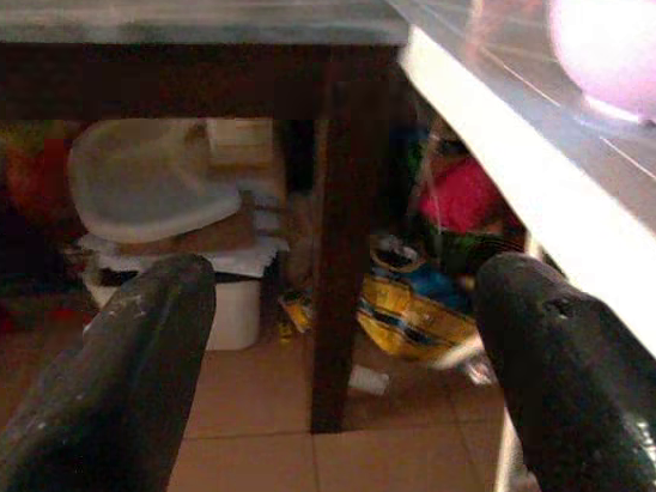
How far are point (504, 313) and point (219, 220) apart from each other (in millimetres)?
832

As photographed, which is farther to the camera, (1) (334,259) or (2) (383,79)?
(1) (334,259)

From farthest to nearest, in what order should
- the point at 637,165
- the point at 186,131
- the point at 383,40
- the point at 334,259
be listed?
1. the point at 186,131
2. the point at 334,259
3. the point at 383,40
4. the point at 637,165

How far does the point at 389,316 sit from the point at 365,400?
0.565 ft

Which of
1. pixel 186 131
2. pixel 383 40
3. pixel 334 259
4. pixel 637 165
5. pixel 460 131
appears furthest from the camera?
pixel 186 131

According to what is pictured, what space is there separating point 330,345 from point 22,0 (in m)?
0.547

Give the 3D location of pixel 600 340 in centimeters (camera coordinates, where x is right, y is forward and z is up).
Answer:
(3.8, 6.8, -1.3)

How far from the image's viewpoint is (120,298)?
7.5 cm

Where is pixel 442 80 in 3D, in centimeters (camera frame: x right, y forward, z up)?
(9.0, 38.5, 13.0)

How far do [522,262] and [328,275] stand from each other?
0.527m

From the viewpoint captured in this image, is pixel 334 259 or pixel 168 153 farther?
pixel 168 153

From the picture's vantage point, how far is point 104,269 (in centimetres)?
81.3

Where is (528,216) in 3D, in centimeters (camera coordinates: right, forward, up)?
(11.1, 27.2, 1.6)

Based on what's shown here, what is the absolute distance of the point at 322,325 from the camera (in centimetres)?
69.2

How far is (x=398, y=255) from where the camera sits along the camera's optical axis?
903 mm

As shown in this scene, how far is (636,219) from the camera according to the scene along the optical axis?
0.202 m

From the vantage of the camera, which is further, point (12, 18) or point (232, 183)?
point (232, 183)

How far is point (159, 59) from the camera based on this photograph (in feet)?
1.365

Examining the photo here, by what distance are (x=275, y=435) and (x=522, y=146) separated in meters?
0.707

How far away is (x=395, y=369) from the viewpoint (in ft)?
3.155

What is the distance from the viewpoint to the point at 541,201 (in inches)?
10.31

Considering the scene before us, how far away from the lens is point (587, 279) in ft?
0.739
